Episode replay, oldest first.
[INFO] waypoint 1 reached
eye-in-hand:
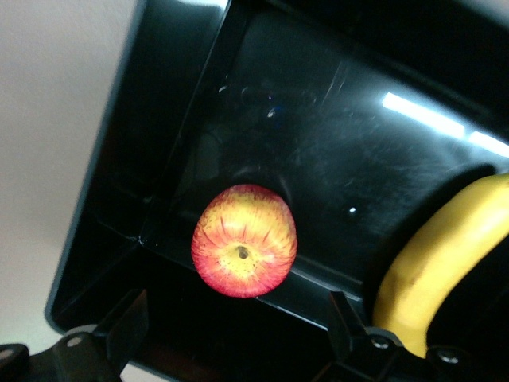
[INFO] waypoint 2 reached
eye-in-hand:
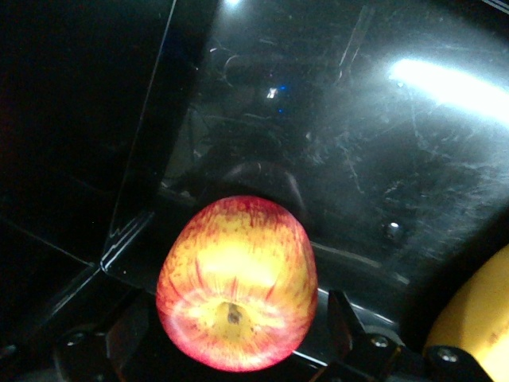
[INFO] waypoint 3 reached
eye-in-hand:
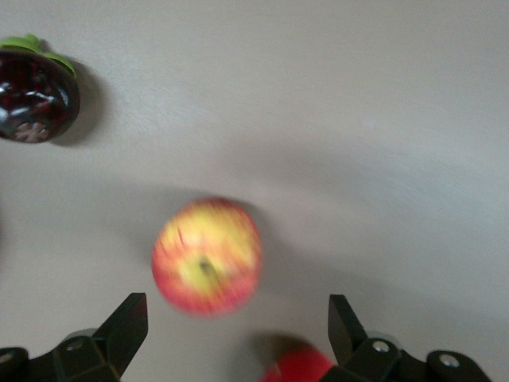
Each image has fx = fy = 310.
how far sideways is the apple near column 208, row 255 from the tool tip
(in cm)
Looks like 1.8 centimetres to the left.

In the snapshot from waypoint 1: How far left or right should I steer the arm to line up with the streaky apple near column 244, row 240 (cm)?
0.3 centimetres to the right, roughly.

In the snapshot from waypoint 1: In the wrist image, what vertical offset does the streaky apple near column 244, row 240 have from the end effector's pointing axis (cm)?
Just 3.3 centimetres up.

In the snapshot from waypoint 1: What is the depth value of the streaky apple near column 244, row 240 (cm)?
The depth is 18.7 centimetres.

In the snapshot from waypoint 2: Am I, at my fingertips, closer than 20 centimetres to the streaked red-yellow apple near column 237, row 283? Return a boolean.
True

